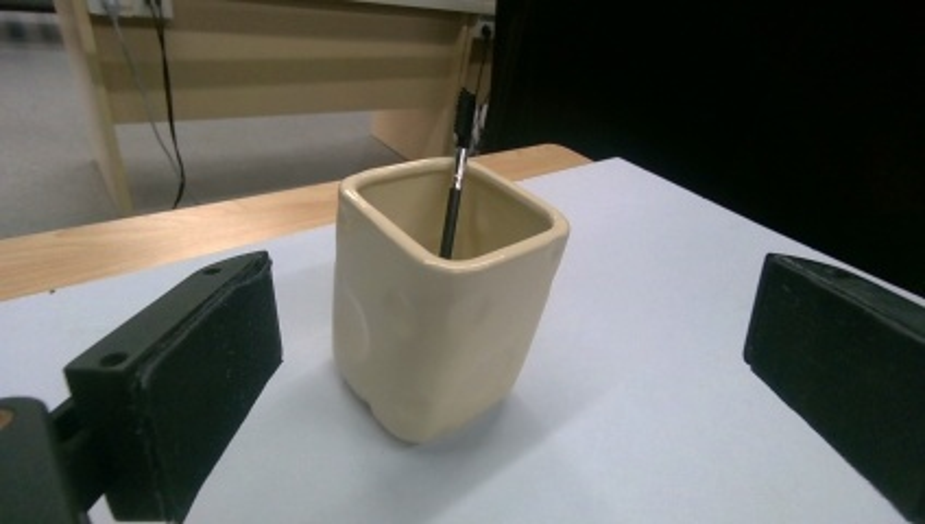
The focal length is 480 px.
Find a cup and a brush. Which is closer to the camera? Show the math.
Cup: at (441, 295), depth ≈ 16.9 cm
Brush: at (457, 182), depth ≈ 22.9 cm
Comparison: 16.9 < 22.9
Closer to the camera: cup
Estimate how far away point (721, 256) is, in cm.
44.8
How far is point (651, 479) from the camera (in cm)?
23.6
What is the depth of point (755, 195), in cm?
110.7
